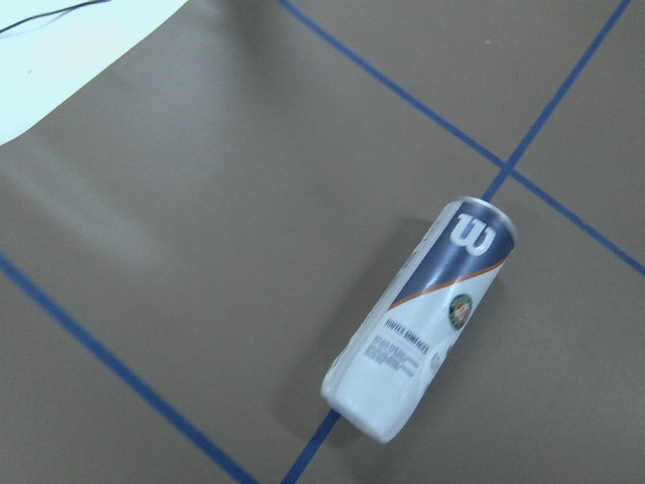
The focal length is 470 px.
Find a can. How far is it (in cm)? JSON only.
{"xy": [377, 380], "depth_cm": 36.4}
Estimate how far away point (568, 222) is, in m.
0.513
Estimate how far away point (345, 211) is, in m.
0.481
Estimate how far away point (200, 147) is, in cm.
48.1
